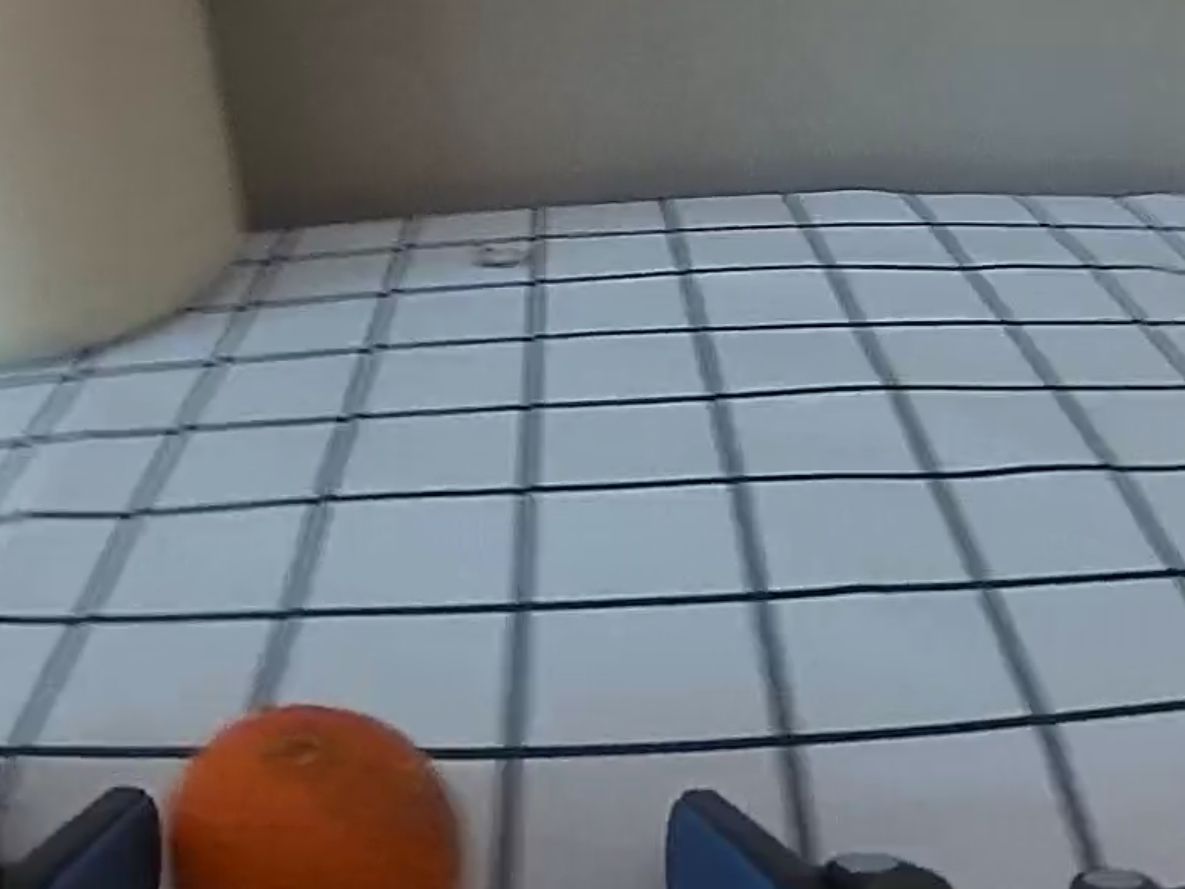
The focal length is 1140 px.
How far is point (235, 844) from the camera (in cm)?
12.6
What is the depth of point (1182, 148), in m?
0.38
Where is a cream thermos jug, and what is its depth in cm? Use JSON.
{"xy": [9, 34], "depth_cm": 29.6}
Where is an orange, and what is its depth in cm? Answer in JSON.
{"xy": [314, 851], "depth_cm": 12.4}
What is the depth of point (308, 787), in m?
0.13
